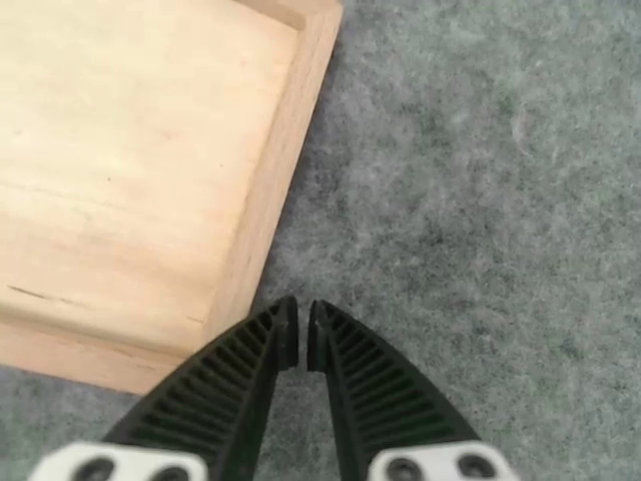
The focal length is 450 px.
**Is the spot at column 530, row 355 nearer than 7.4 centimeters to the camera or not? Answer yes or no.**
no

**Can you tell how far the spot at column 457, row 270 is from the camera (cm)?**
15.3 centimeters

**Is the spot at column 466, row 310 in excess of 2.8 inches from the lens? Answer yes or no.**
yes

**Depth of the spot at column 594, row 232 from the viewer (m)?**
0.169 meters

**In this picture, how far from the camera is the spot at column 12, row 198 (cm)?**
11.7 centimeters

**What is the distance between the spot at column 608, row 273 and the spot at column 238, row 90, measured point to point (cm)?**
14.7 centimeters

